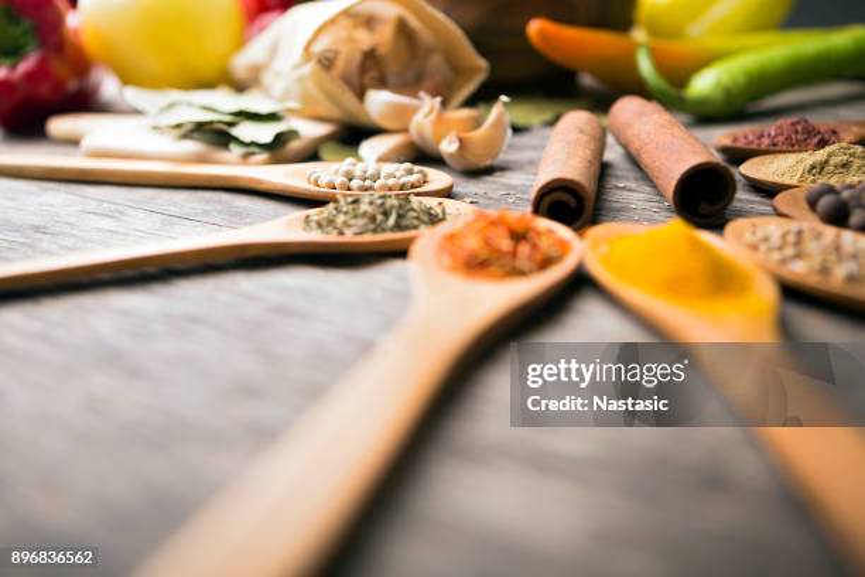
**How wide do my fingers need to spread to hold the garlic clove @ [478, 142] in mm?**
Approximately 14 mm.

**Can you tell me which is farther away, the cinnamon stick @ [673, 160] or the wooden spoon @ [683, 316]?**
The cinnamon stick sits farther back.

**How much is the width of the cinnamon stick @ [673, 160] in mm?**
Approximately 20 mm.

**How long is the garlic clove @ [478, 142] in reality in mm?**
Probably 29 mm.

**What's the length of the vector from the garlic clove @ [478, 142] to the wooden spoon @ [683, 316] in mm?**
Around 162 mm, point to point.

